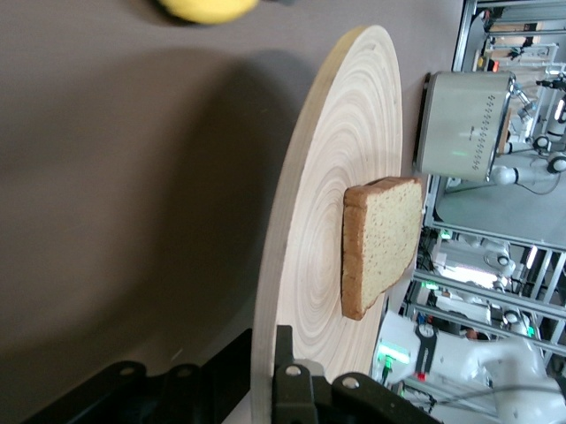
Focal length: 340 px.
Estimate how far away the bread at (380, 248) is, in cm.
29.0
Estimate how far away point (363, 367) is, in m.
0.331
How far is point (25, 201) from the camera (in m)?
0.118
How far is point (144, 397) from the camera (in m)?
0.103
